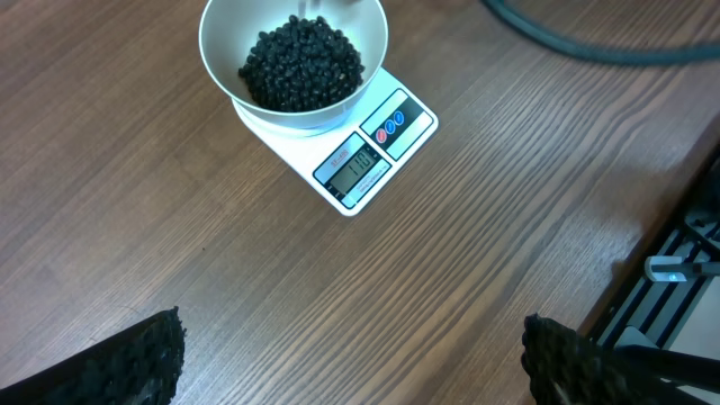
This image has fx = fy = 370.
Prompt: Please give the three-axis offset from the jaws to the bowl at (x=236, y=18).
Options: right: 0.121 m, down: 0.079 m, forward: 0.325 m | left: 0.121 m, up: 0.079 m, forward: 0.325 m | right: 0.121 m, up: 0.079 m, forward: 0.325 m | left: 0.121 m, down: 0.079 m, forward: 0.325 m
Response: left: 0.121 m, up: 0.079 m, forward: 0.325 m

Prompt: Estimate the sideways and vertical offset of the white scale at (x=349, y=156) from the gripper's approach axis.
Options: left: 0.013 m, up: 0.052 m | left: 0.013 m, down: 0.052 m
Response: left: 0.013 m, down: 0.052 m

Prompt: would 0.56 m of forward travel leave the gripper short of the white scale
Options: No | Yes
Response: No

